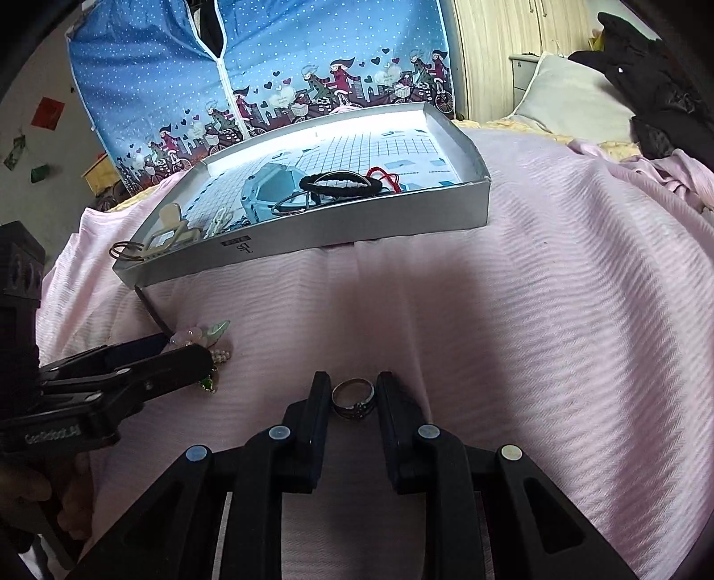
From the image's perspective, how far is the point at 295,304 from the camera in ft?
0.499

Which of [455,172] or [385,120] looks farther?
[385,120]

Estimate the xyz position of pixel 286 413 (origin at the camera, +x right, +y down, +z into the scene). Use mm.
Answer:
(-23, 36, 89)

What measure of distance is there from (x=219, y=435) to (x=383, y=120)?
371 mm

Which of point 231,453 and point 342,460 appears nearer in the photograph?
point 231,453

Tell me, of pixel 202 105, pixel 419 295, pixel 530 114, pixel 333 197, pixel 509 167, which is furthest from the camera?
pixel 202 105

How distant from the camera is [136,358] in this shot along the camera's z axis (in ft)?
0.449

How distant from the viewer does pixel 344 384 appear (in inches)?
4.36

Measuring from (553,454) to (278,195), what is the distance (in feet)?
0.727

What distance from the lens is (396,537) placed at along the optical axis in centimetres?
6.8

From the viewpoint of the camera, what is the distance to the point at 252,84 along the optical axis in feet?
2.134

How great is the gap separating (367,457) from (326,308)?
0.079m

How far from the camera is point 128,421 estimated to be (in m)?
0.119

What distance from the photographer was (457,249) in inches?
5.63

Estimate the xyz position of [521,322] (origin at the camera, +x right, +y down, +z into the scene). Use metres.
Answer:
(0.072, 0.005, 0.102)

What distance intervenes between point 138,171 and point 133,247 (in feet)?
3.669

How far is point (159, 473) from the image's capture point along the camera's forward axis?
0.319ft
